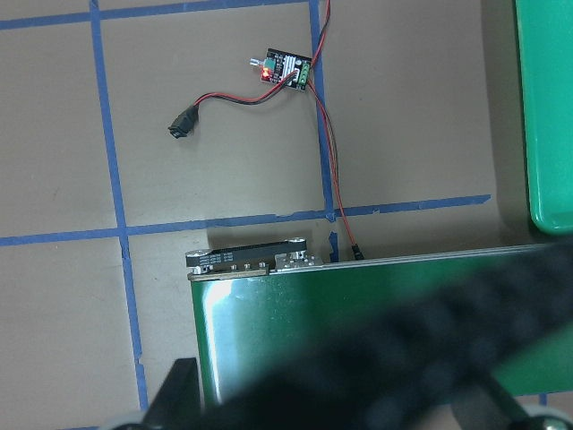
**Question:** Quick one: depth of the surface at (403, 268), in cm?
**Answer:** 41 centimetres

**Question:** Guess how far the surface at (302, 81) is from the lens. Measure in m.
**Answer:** 0.45 metres

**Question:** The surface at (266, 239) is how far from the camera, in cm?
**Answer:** 49 centimetres

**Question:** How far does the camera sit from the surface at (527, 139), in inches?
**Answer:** 18 inches

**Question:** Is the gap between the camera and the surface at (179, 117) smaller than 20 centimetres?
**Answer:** no

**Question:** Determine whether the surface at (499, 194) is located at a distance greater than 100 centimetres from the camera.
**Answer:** no

